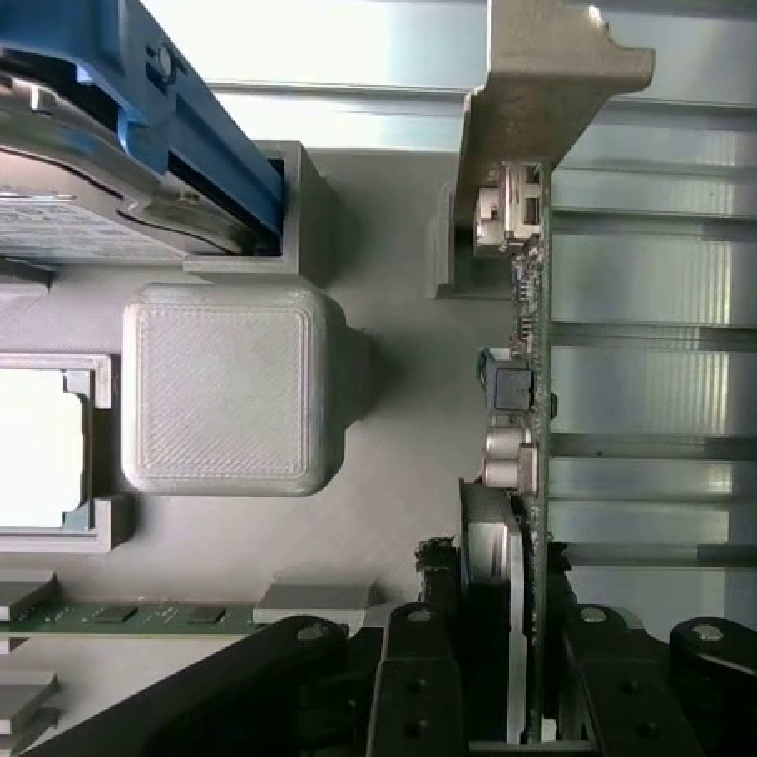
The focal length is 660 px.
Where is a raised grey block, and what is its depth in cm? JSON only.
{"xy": [233, 383], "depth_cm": 8.6}
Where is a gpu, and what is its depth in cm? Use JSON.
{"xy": [528, 383], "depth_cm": 13.3}
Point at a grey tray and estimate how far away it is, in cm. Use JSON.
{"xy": [393, 519], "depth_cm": 22.9}
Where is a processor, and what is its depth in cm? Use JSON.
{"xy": [12, 448], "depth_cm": 20.7}
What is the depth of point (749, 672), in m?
0.091
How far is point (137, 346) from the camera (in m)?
0.086
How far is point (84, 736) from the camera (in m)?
0.075
